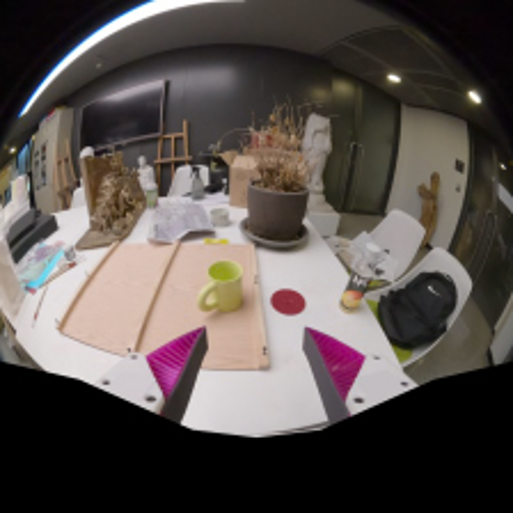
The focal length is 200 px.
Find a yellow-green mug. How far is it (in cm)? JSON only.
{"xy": [221, 285], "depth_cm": 40.0}
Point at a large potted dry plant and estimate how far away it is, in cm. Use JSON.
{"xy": [278, 202], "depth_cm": 62.7}
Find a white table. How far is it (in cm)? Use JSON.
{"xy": [257, 390], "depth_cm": 29.7}
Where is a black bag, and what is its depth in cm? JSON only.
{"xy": [417, 308], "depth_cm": 63.5}
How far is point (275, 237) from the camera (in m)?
0.710
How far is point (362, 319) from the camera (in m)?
0.447
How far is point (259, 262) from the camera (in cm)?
63.2
